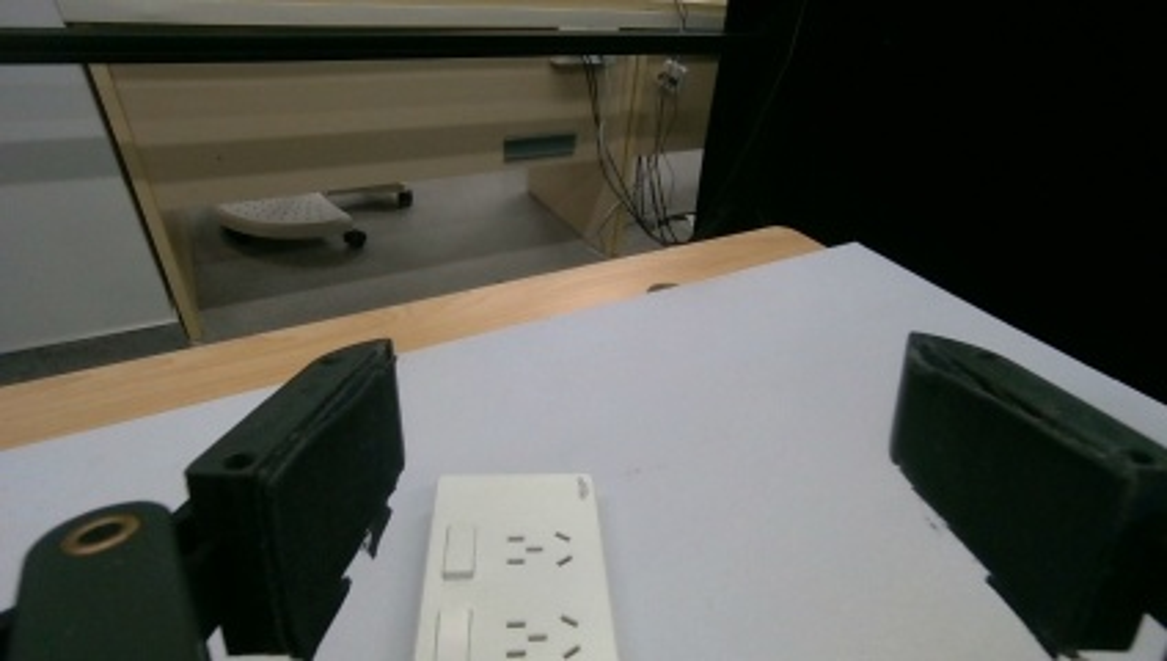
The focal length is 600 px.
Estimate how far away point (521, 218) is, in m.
2.119
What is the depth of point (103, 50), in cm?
80.6
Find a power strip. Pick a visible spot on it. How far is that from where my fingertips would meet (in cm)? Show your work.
Where the fingertips would meet: at (635, 370), depth ~ 11.4 cm
Power strip: at (516, 604), depth ~ 26.7 cm
Forward = object depth - fingertip depth = 26.7 - 11.4 = 15.3 cm
Right of the fingertips ~ -4.0 cm
Down from the fingertips ~ 11.5 cm
Distance = sqrt(forward**2 + right**2 + down**2) = sqrt(15.3**2 + (-4.0)**2 + 11.5**2) = 19.6 cm
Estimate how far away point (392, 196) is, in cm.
215.9
